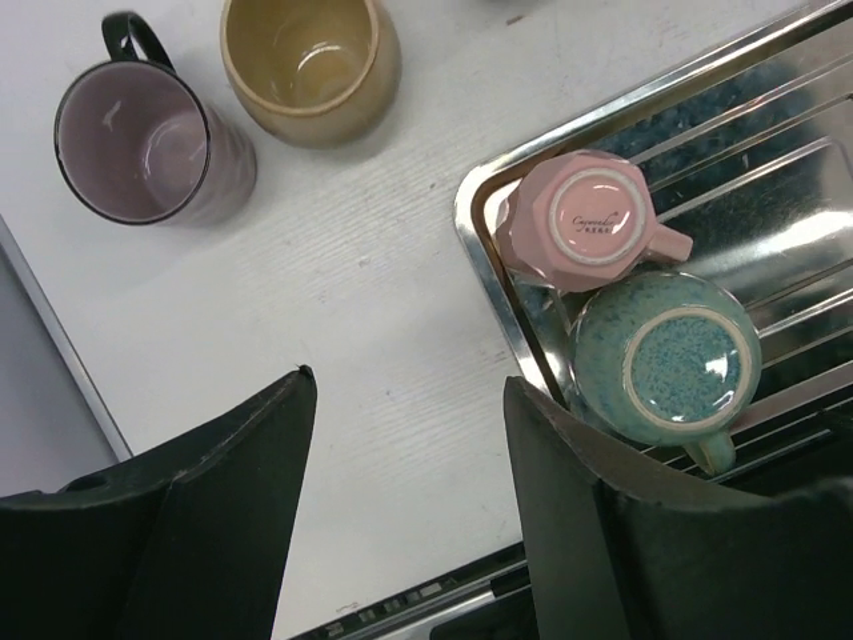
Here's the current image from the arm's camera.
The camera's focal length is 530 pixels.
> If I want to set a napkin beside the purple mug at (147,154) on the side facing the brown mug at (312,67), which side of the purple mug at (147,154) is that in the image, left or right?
right
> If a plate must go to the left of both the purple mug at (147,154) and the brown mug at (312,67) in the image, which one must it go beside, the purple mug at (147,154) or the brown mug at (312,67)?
the purple mug
